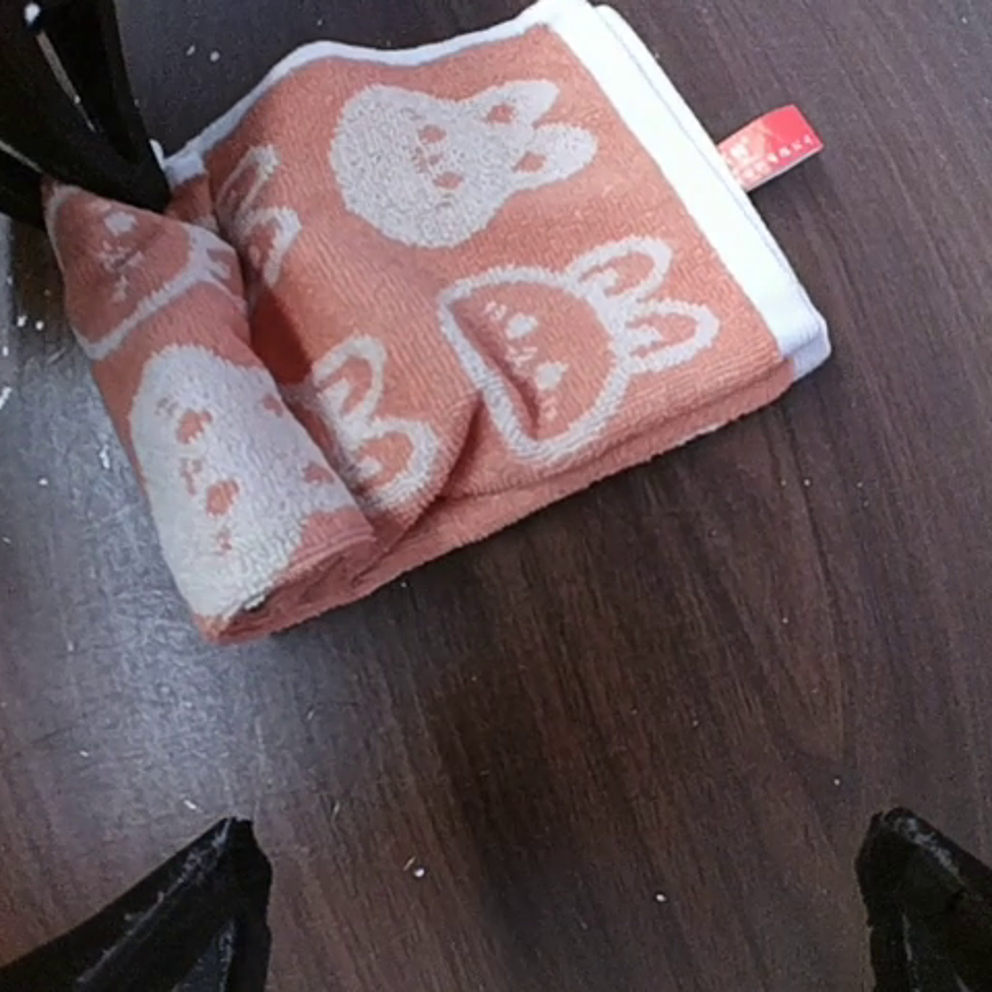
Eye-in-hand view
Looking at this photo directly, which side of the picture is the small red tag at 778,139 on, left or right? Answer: right
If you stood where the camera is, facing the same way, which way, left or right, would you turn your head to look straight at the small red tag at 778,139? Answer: right
